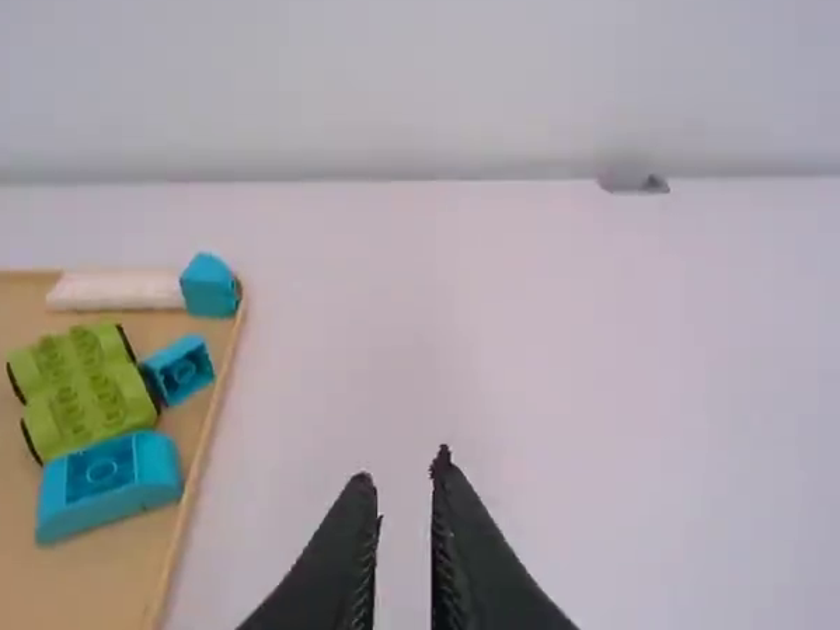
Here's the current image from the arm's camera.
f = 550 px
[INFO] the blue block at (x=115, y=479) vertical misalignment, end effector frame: 11 centimetres down
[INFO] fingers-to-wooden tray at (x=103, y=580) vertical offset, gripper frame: 14 centimetres down
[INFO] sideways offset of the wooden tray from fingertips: 13 centimetres to the left
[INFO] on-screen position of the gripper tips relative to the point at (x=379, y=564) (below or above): Above
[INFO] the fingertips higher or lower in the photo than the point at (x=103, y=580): Higher
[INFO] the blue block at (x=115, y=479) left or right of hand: Left
